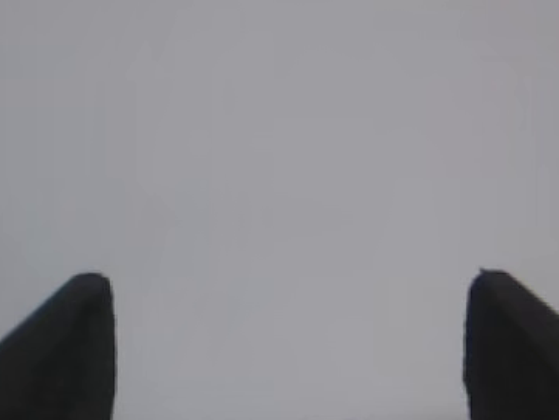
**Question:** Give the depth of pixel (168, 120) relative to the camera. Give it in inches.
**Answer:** Looks like 19 in.

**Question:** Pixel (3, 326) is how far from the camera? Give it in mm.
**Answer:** 558 mm or so.

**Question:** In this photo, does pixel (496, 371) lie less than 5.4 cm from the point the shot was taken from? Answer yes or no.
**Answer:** No

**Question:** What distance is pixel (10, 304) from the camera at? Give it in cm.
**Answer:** That's 55 cm.

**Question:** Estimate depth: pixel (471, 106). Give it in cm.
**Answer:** Roughly 50 cm.

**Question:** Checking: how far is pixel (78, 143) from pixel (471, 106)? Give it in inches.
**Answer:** Roughly 10 in in a straight line.

